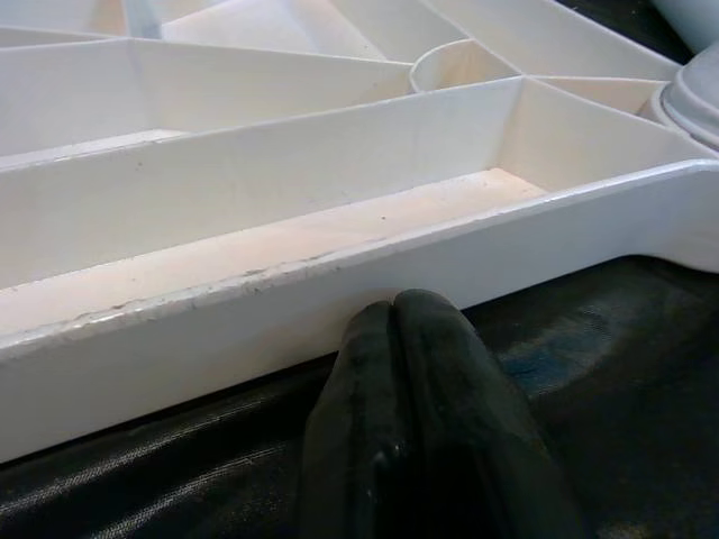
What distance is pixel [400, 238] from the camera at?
~0.081 metres.

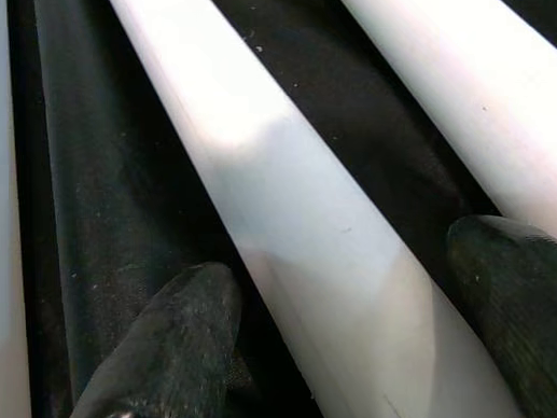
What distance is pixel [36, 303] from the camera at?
~0.130 metres.

